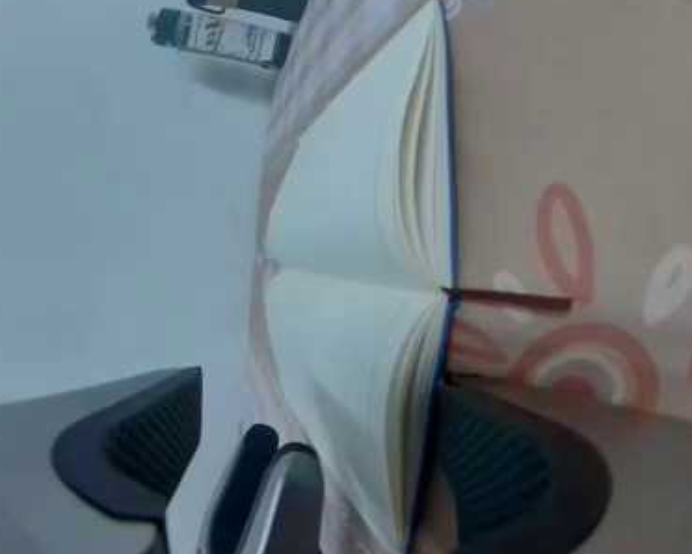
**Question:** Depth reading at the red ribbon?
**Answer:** roughly 8.2 cm

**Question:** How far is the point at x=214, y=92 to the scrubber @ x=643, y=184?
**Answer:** can't see any scrubber

